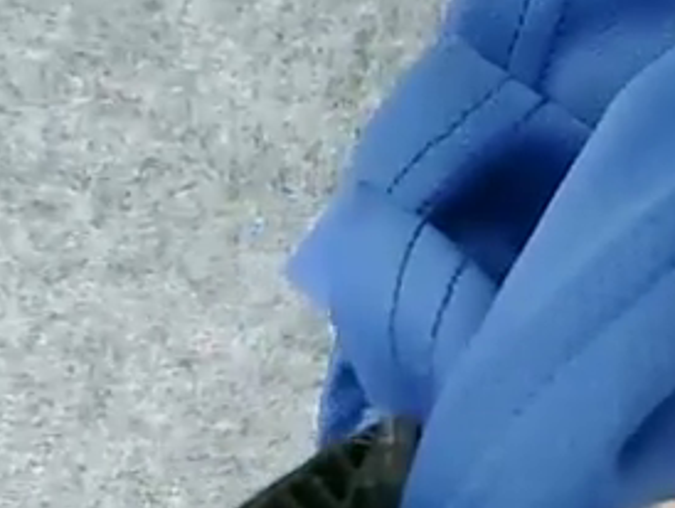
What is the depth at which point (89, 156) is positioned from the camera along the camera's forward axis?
0.208m

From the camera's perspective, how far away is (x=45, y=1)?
0.198 m

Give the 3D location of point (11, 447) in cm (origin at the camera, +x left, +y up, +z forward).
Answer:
(6.5, -3.9, 23.6)

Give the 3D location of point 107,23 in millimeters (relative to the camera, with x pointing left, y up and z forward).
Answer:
(39, 39, 198)

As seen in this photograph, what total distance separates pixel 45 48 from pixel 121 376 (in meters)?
0.064

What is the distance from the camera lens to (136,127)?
20.4cm

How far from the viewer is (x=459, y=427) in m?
0.113

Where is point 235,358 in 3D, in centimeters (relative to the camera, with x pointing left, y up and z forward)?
(2.0, -2.0, 22.0)

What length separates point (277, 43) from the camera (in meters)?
0.195

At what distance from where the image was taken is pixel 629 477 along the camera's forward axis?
0.370 ft

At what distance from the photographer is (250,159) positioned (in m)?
0.204

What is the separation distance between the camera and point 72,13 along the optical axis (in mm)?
198

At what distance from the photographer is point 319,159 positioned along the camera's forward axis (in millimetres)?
202
